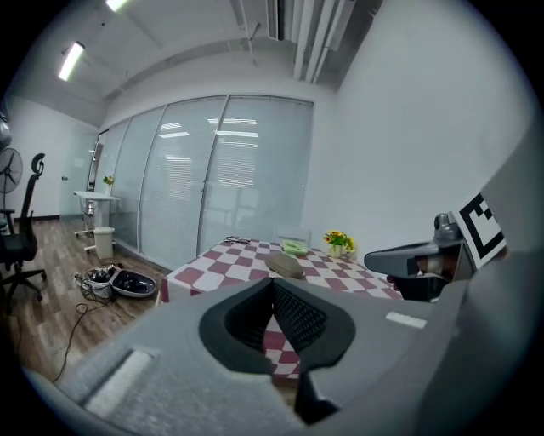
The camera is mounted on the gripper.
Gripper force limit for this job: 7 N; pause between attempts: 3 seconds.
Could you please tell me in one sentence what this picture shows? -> It shows a wide-angle view from a gripper facing a table with a checkered cloth in an office-like room with frosted glass panels.
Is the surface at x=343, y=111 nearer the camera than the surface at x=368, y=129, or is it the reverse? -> The surface at x=368, y=129
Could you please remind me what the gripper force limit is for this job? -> It is 7 N.
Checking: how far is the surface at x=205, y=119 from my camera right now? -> About 127.4 centimeters
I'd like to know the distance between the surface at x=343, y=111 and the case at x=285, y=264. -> About 157.9 centimeters
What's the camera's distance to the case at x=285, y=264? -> About 41.9 centimeters
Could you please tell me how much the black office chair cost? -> I can't tell from the photo.
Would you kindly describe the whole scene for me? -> A gripper with dark, textured fingers points toward a table covered in a red and white checkered cloth, which holds a tan-brown object, something green and some yellow flowers. Behind it are large frosted glass panels and white walls. On the left are a black office chair, a fan, a white table and an open dark case on a wood-look floor.
